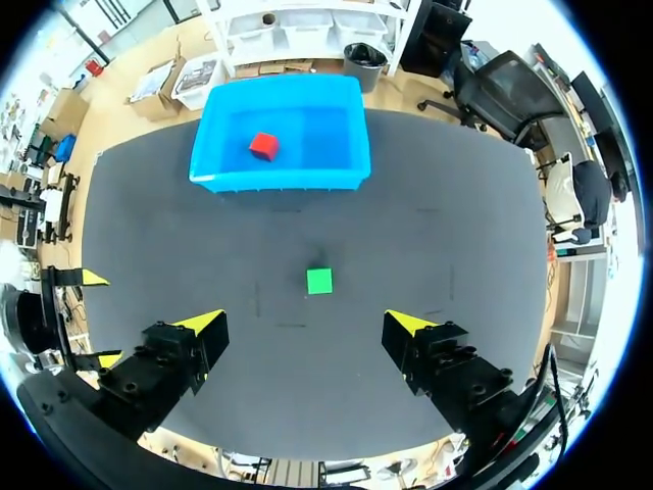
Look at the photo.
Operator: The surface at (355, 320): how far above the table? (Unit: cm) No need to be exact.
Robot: 0
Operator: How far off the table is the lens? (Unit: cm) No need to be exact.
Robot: 29
